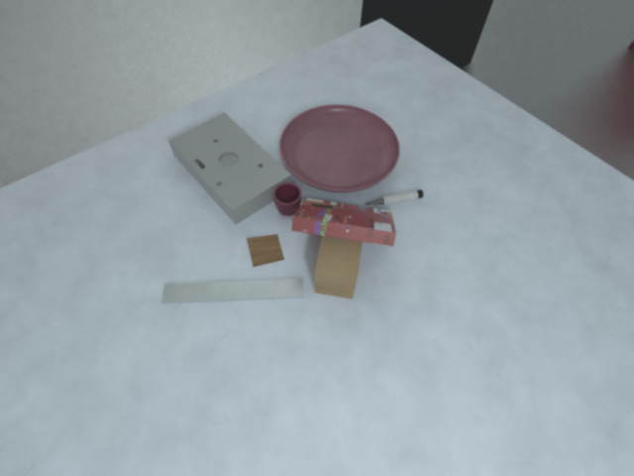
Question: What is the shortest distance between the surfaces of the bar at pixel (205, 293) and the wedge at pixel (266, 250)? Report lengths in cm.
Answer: 2.7

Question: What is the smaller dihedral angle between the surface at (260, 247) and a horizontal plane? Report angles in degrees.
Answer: 9

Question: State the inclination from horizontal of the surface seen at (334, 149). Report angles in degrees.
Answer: 0

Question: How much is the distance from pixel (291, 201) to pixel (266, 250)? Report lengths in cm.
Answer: 10.7

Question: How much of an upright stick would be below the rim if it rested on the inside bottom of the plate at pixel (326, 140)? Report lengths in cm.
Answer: 2.4

